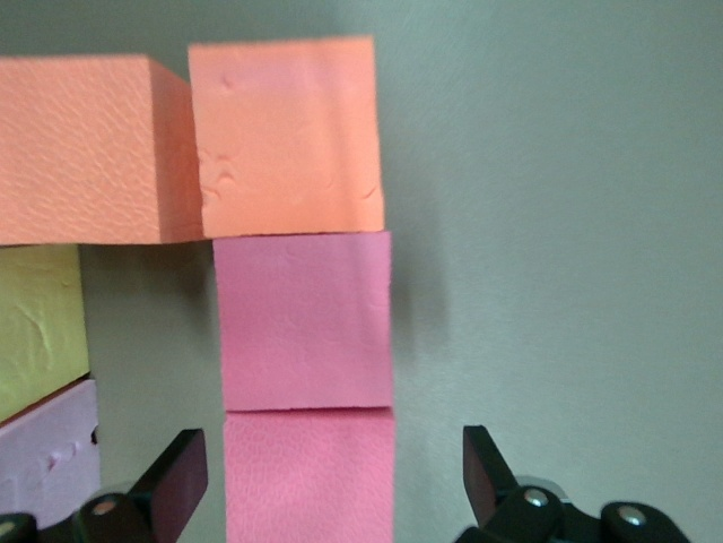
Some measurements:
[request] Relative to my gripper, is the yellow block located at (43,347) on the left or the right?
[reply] left
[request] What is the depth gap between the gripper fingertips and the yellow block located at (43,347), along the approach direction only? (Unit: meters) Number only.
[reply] 0.021
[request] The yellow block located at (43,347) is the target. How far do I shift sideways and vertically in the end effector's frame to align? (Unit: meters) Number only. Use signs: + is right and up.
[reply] [-0.123, 0.027]
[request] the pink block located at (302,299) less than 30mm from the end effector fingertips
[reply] No
